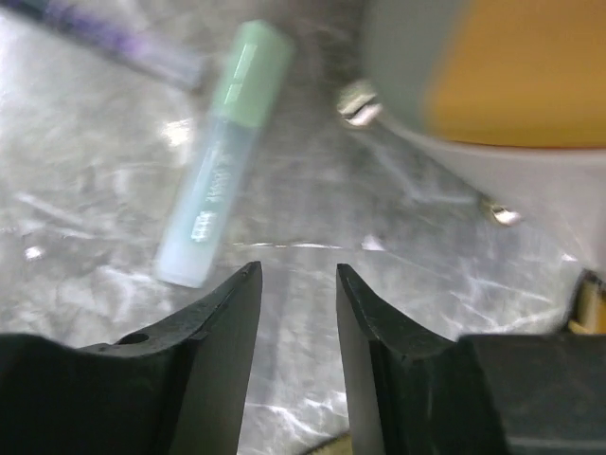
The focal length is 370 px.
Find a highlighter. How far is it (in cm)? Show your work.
Position in the image: (247, 90)
Edge pixels: (174, 282), (271, 27)
Size in pixels = √((271 - 174)² + (282 - 27)²) = 273 px
Real size ≈ 12.6 cm
Depth = focal length × real size / size in pixels = 370 × 12.6 / 273 = 17.1 cm
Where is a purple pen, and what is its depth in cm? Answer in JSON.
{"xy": [175, 63], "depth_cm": 15.7}
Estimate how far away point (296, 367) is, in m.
0.204
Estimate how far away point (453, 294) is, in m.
0.249
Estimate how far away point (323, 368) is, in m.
0.212
